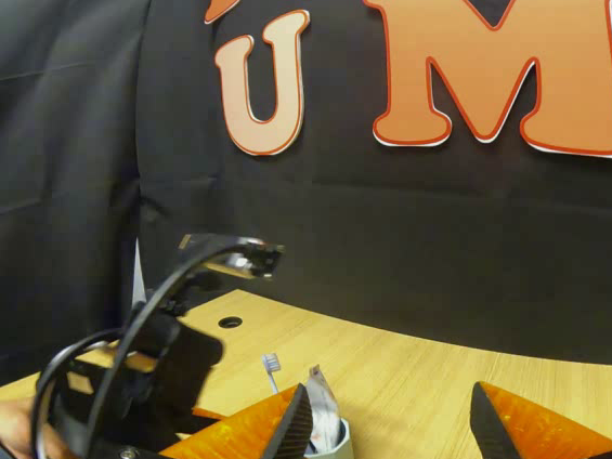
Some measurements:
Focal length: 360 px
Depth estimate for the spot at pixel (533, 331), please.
That's 41.5 cm.

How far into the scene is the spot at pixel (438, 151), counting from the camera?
Approximately 44.4 cm.

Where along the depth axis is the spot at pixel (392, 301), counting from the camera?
The spot at pixel (392, 301) sits about 57.0 cm away.

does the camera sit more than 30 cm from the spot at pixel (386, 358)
Yes.

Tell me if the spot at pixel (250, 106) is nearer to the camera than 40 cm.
No.

